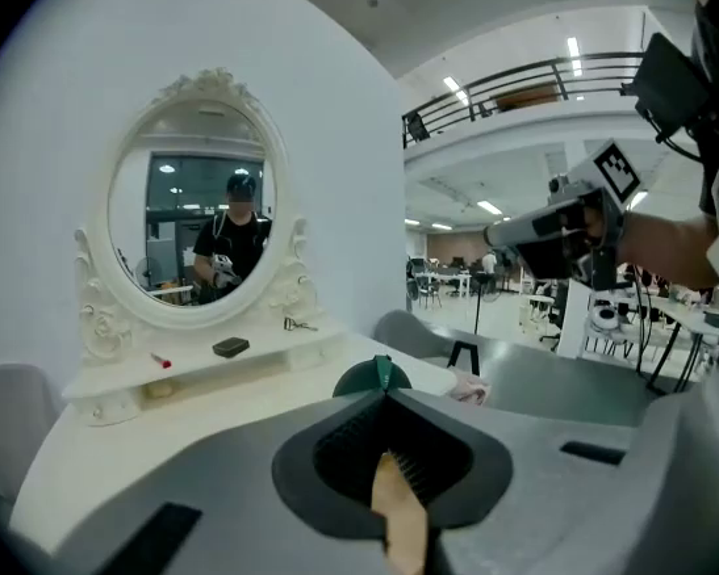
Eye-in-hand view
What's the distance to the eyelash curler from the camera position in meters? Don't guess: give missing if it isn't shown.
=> 0.564 metres
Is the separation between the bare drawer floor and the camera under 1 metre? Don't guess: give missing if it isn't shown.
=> missing
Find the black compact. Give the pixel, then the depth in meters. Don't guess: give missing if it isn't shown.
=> (230,347), 0.401 metres
